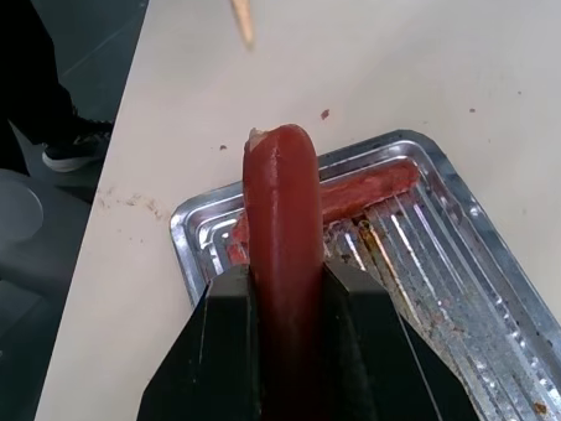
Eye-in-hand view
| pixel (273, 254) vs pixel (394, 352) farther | pixel (273, 254) |
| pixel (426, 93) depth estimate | 10.7 inches |
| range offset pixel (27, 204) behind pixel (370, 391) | 12.9 inches |
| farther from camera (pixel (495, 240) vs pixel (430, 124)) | pixel (430, 124) |
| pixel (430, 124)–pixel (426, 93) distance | 0.9 inches |
